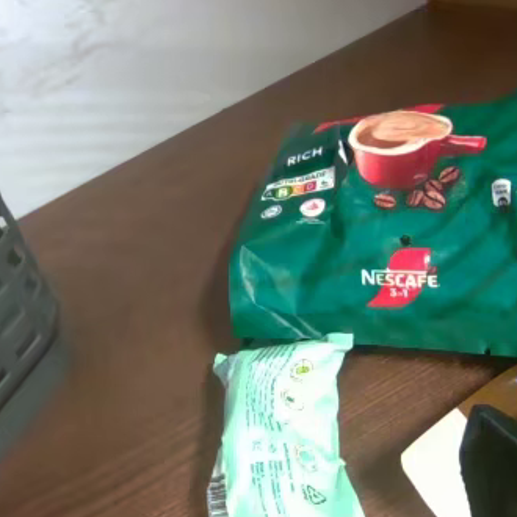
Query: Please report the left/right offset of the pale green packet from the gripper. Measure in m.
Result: Right 0.03 metres
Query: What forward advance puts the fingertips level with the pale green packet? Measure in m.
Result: ~0.08 metres
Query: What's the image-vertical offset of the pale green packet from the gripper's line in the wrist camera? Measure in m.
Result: Down 0.11 metres
